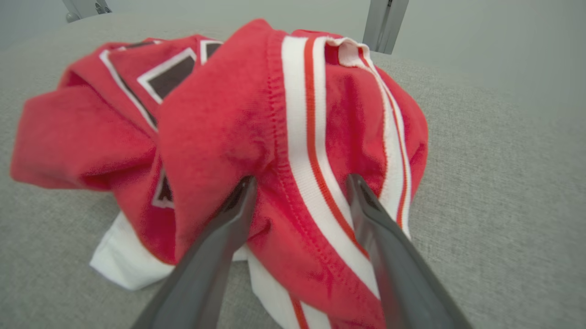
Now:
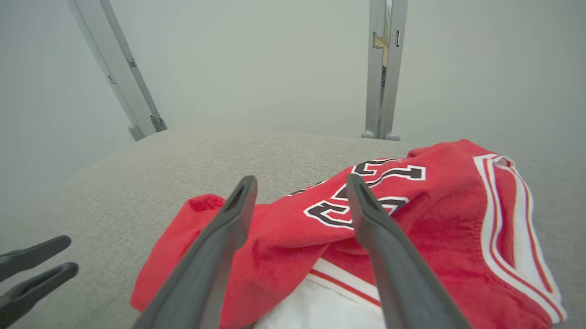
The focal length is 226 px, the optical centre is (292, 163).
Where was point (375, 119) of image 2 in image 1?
[375, 36]
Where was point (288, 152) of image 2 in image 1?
hidden
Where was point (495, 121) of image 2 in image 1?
[512, 56]
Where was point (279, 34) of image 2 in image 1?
out of view
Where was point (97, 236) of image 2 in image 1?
out of view
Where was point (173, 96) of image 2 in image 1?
out of view
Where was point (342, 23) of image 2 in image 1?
out of view
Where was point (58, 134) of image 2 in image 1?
out of view
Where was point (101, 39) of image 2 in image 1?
out of view
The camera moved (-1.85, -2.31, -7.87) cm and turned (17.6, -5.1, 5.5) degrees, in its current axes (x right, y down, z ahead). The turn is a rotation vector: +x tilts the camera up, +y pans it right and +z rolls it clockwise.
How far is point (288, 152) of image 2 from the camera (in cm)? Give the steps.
In image 1: hidden, so can't triangulate
Depth ~ 36.7 cm
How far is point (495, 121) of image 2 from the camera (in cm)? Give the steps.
In image 1: (512, 56)
Lens distortion: too large to triangulate
Depth ~ 52.6 cm
